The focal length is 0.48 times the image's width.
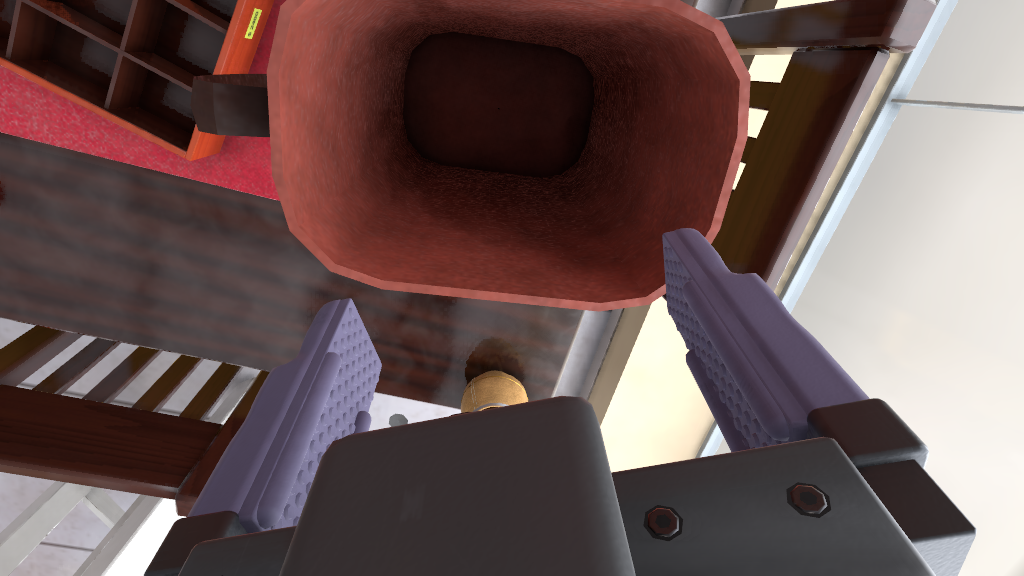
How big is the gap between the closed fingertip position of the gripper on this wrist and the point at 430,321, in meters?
0.53

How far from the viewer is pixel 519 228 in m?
0.38

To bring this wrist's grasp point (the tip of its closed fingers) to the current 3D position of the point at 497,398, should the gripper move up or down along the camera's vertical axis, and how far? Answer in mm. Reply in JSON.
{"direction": "down", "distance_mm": 134}

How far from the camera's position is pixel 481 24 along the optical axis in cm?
40.7

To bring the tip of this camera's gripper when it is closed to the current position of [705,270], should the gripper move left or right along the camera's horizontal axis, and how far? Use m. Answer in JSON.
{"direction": "right", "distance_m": 0.048}

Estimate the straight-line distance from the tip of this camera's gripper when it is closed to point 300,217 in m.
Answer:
0.14

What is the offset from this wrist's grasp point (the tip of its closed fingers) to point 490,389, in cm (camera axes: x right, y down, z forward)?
(-2.8, 12.5, 48.4)

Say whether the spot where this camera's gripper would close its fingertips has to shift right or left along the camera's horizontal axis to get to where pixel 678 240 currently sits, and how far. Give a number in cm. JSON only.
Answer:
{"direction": "right", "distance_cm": 4.6}

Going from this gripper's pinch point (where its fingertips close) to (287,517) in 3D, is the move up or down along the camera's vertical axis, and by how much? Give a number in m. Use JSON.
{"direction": "down", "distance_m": 0.041}

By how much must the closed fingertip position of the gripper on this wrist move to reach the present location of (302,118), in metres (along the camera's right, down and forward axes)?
(-0.106, -0.090, 0.095)

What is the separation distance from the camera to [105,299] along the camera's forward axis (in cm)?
64.2

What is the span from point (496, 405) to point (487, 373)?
61 millimetres

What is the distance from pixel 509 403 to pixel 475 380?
64mm

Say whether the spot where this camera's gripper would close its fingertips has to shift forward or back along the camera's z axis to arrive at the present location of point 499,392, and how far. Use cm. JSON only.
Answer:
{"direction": "forward", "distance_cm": 48.0}

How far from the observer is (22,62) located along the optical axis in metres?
0.49

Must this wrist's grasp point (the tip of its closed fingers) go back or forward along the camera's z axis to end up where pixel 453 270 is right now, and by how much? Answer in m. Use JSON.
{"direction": "forward", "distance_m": 0.126}

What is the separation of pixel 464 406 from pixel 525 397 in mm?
81

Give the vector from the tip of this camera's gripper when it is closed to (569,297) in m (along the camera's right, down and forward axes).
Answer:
(0.031, 0.000, 0.112)

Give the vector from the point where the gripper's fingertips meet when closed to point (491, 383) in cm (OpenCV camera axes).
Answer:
(-2.7, 11.9, 49.2)

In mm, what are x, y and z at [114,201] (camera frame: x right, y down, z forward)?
(-469, -102, 594)
